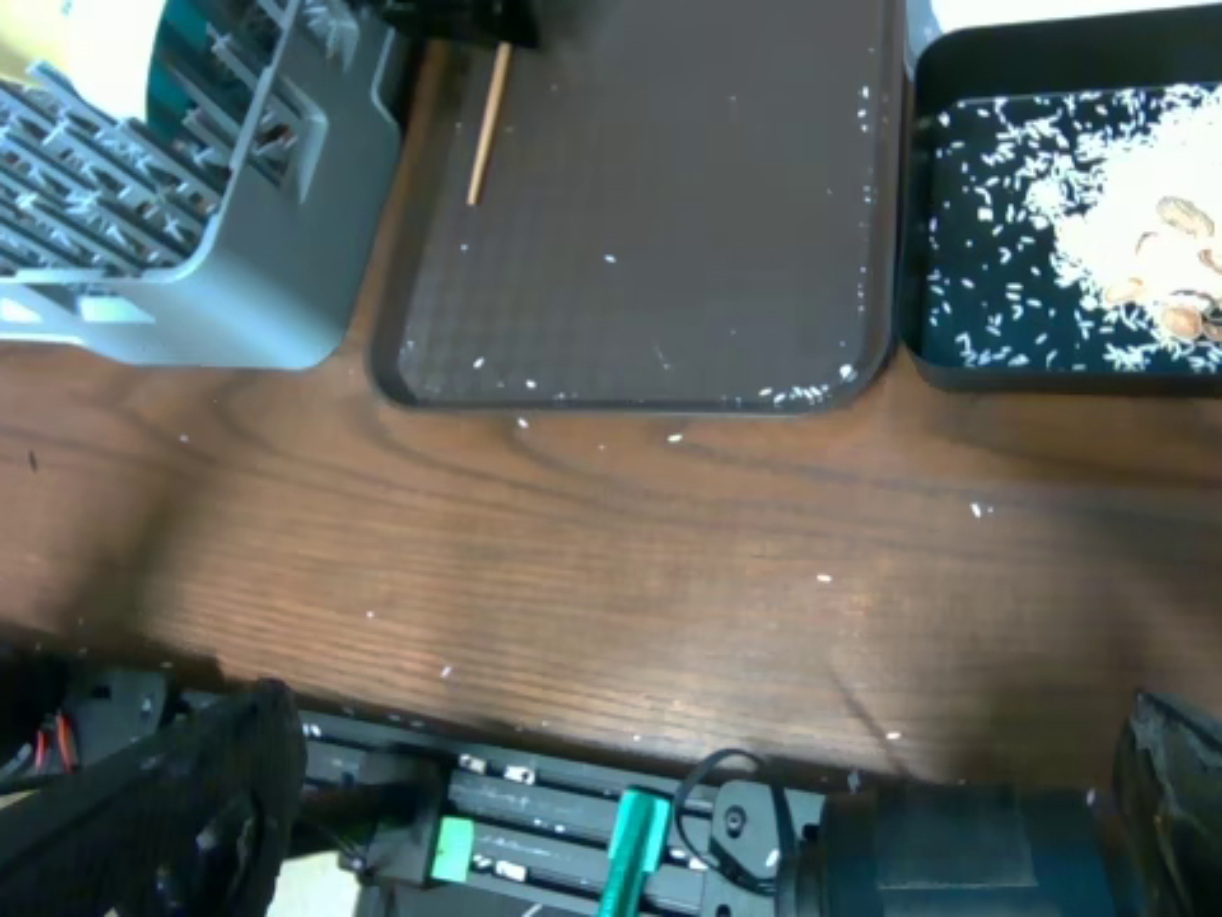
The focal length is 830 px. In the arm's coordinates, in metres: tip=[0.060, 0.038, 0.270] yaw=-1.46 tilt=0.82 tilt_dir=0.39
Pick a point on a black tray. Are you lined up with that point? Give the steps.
Black tray: at (1093, 72)
Spot straight below the gripper: (889, 757)
Gap right in the picture: about 0.123 m
Gap up in the picture: about 0.319 m
Picture right, in the arm's axes = (cos(yaw), sin(yaw)) = (cos(-1.46), sin(-1.46)) = (0.111, -0.994)
Picture up, in the arm's axes = (-sin(yaw), cos(yaw)) = (0.994, 0.111)
Move = gap right * picture right + gap up * picture up = 0.123 * (0.111, -0.994) + 0.319 * (0.994, 0.111) = (0.331, -0.087) m
New position = tip + move = (0.060, 0.038) + (0.331, -0.087) = (0.391, -0.049) m
Distance to move = sqrt(0.331^2 + (-0.087)^2) = 0.342 m
Lined up (within 0.02 m)? 0.342 >= 0.02, so no
